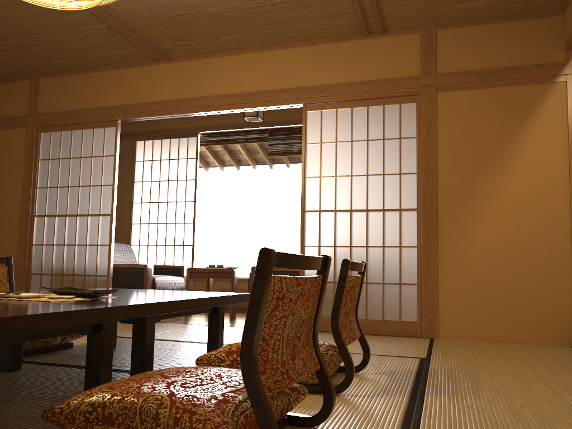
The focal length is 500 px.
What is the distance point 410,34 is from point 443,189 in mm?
1321

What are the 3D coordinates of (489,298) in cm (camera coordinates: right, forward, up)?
(152, 370, -55)

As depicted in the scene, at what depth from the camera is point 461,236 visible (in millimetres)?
3802

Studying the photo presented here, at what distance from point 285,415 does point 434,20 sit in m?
3.46

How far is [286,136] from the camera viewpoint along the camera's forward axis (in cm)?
619

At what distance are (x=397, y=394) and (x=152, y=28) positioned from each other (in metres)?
3.55

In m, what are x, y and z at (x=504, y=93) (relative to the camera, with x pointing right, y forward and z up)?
(1.68, 3.81, 1.01)

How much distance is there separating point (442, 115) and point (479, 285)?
4.44 feet

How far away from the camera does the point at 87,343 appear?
1830 millimetres

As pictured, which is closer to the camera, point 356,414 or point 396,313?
point 356,414

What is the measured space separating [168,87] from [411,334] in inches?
124

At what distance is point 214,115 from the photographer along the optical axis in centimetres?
645

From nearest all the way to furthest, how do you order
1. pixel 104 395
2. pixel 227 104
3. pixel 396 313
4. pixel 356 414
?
pixel 104 395, pixel 356 414, pixel 227 104, pixel 396 313

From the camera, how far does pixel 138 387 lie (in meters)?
1.37

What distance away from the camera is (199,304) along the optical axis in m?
2.30

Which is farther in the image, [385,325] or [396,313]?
[396,313]

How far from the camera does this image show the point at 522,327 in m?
3.61

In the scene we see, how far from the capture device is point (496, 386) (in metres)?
2.21

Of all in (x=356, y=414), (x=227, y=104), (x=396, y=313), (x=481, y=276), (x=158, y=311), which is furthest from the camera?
(x=396, y=313)

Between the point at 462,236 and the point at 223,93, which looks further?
the point at 223,93

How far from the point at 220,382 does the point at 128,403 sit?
0.27 meters

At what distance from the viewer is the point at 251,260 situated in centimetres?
1264

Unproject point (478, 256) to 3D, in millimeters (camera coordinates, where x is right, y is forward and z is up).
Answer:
(1461, 3749, -240)
